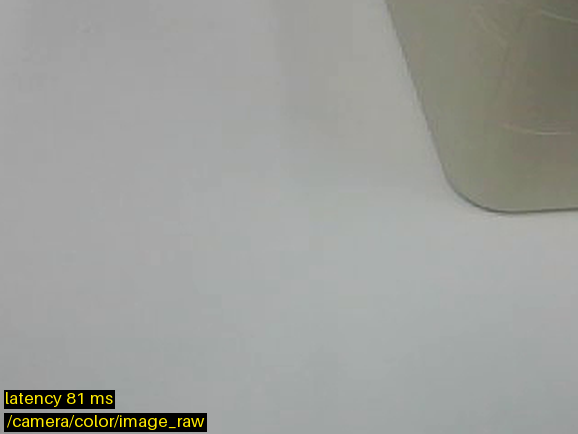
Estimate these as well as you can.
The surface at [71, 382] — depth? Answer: around 39.7 cm
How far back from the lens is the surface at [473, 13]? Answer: around 42.0 cm
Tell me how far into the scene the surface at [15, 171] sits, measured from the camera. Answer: around 48.0 cm
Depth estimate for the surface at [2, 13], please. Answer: around 56.8 cm
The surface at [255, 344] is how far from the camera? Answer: around 41.6 cm
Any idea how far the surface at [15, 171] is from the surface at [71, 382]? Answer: around 13.6 cm
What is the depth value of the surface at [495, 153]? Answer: around 44.7 cm
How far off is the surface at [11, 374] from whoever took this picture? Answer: around 39.8 cm
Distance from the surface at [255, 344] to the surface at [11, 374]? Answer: around 10.7 cm
